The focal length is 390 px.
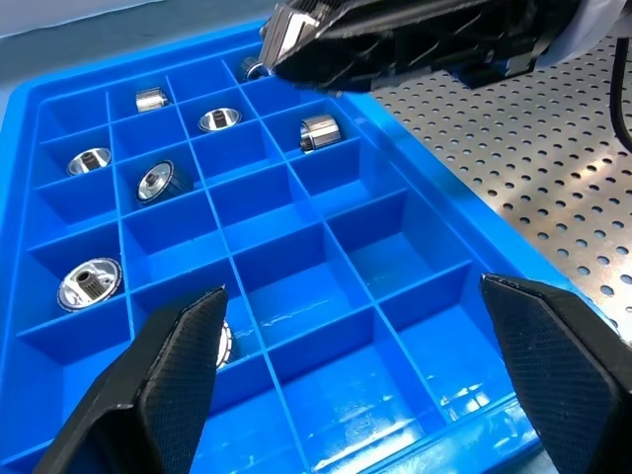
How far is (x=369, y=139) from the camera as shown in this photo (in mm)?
241

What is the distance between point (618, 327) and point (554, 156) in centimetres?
14.7

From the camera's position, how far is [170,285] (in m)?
0.191

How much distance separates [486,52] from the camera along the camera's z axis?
0.394ft

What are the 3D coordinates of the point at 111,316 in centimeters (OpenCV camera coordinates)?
(-10.0, 3.7, 18.6)

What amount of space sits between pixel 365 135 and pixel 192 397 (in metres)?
0.202

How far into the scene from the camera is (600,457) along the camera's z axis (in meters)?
0.063

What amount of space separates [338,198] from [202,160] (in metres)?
0.098

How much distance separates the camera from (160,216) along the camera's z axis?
0.728 ft

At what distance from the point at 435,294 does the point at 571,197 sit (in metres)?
0.157

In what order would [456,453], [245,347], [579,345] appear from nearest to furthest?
[579,345]
[456,453]
[245,347]

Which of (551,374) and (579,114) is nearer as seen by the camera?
(551,374)

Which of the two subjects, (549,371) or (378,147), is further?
(378,147)

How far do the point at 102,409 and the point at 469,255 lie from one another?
0.164 meters

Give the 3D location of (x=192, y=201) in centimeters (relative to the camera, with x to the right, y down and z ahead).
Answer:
(-7.3, -2.3, 22.6)

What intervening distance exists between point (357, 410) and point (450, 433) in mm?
68

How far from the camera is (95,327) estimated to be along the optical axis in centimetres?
18.6

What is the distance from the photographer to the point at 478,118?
334 millimetres

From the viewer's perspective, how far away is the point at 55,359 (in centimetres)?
18.7

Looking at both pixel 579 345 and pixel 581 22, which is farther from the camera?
pixel 581 22

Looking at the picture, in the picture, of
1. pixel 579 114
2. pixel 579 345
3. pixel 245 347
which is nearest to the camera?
pixel 579 345

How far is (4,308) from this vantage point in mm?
165

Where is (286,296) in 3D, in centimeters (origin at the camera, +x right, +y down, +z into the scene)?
(-1.7, 3.2, 22.0)
